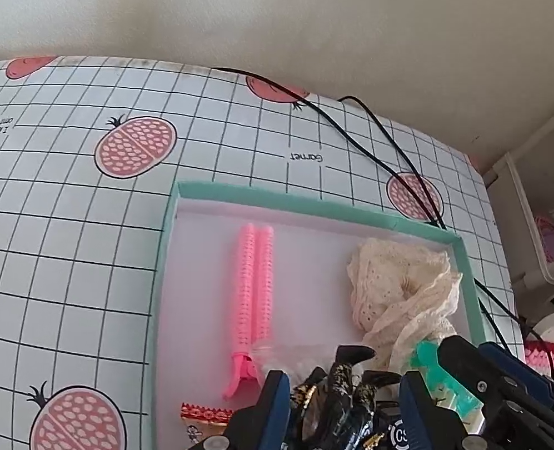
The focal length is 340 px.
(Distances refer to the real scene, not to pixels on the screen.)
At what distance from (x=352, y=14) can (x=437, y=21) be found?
97 millimetres

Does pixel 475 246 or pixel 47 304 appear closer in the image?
pixel 47 304

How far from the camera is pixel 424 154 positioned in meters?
0.354

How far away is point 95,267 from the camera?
7.84 inches

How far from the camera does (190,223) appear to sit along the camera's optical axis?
22.8cm

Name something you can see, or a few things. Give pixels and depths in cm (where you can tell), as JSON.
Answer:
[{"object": "grid-and-fruit tablecloth", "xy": [38, 222]}, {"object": "shallow mint-rimmed white tray", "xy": [165, 267], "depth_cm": 20.8}]

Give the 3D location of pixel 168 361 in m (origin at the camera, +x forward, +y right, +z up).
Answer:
(0.179, -0.065, -0.075)

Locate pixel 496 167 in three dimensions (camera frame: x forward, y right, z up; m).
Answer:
(0.447, 0.329, 0.105)

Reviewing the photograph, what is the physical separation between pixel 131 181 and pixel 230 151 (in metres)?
0.083

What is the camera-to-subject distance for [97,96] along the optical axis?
275mm

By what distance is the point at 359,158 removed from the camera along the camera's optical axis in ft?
1.040

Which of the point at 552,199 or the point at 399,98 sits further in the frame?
the point at 552,199

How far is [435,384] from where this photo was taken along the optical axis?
0.170 meters

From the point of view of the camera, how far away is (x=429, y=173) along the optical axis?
13.42 inches

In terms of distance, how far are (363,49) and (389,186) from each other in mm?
186

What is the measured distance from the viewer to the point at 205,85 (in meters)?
0.312

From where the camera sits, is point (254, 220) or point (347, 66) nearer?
point (254, 220)

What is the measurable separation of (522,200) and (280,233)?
0.354 meters
